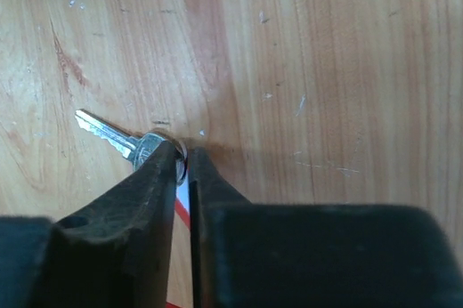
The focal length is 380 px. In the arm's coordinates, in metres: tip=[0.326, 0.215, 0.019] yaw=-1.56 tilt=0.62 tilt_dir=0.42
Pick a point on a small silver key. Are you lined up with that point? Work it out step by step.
Small silver key: at (135, 148)
Where the gripper would land if lowered straight down: (186, 146)
Error right in the picture ≈ -0.023 m
Error up in the picture ≈ -0.005 m
Picture right, in the arm's axes = (cos(yaw), sin(yaw)) = (cos(-1.56), sin(-1.56)) = (0.011, -1.000)
Picture up, in the arm's axes = (-sin(yaw), cos(yaw)) = (1.000, 0.011)
Move = error right * picture right + error up * picture up = -0.023 * (0.011, -1.000) + (-0.005) * (1.000, 0.011) = (-0.005, 0.023) m
Goal = tip + move = (0.326, 0.215) + (-0.005, 0.023) = (0.321, 0.238) m
Distance to move = sqrt((-0.005)^2 + 0.023^2) = 0.024 m
Lined up (within 0.02 m)? 0.024 >= 0.02, so no
